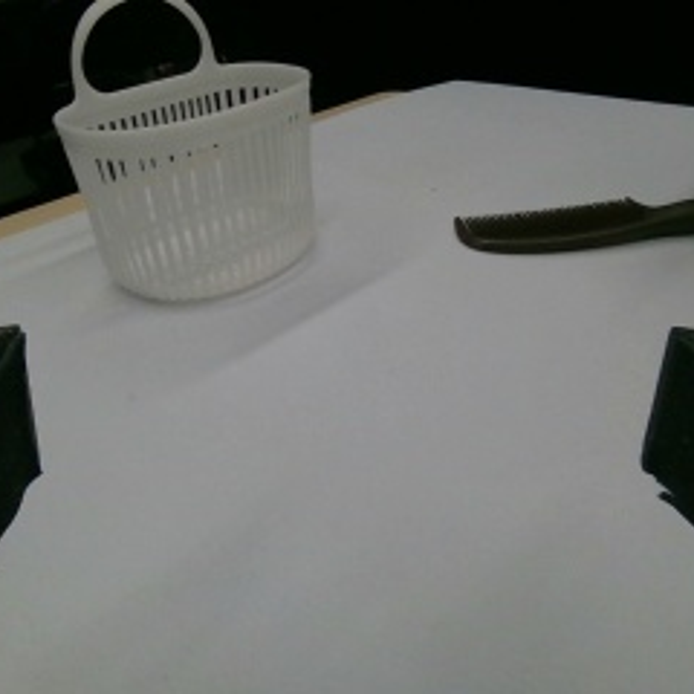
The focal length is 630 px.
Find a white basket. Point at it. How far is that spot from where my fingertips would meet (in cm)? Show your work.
Where the fingertips would meet: pixel (351, 358), depth: about 11.2 cm
White basket: pixel (186, 146), depth: about 28.6 cm
Forward = object depth - fingertip depth = 28.6 - 11.2 = 17.4 cm
Right of the fingertips: about -5.9 cm
Down from the fingertips: about -9.4 cm
Straight-line distance = sqrt(forward^2 + right^2 + down^2) = sqrt(17.4^2 + (-5.9)^2 + (-9.4)^2) = 20.6 cm
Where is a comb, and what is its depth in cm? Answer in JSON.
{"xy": [611, 224], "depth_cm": 35.2}
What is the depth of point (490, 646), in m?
0.169
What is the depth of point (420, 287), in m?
0.332
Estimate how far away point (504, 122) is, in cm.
56.8
